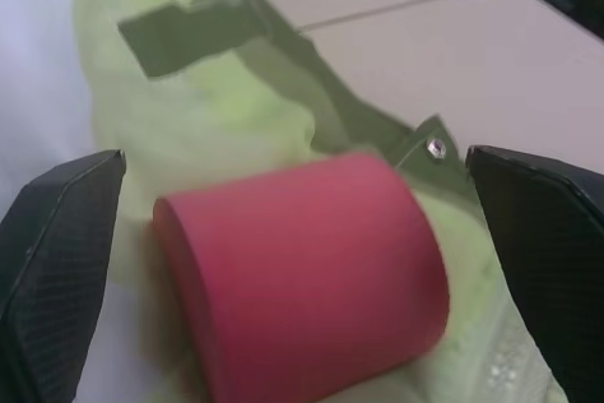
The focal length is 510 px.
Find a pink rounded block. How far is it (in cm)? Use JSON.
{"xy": [307, 267], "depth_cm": 9.1}
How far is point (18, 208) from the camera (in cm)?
7.0
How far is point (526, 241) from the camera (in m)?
0.079
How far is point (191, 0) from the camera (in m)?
0.181
